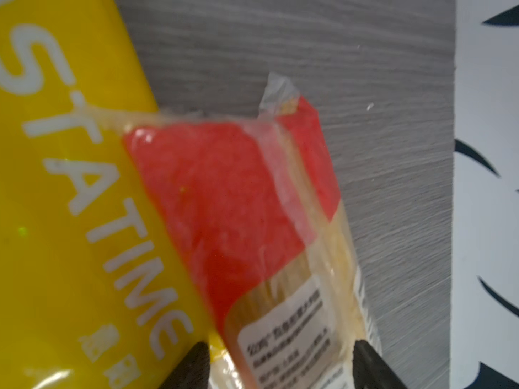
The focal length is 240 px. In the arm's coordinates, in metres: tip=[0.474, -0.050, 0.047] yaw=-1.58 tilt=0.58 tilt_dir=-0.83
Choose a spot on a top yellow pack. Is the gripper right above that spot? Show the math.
Top yellow pack: at (82, 317)
Going straight down, the gripper lands at: (279, 352)
Error right in the image ≈ -0.061 m
Error up in the image ≈ 0.023 m
Image right, in the arm's axes = (cos(yaw), sin(yaw)) = (cos(-1.58), sin(-1.58)) = (-0.009, -1.000)
Image up, in the arm's axes = (-sin(yaw), cos(yaw)) = (1.000, -0.009)
Move = error right * image right + error up * image up = -0.061 * (-0.009, -1.000) + 0.023 * (1.000, -0.009) = (0.024, 0.061) m
Target = tip + move = (0.474, -0.050) + (0.024, 0.061) = (0.498, 0.011) m
Length of the move = sqrt(0.024^2 + 0.061^2) = 0.066 m
Lined up (within 0.02 m)? 0.066 >= 0.02, so no
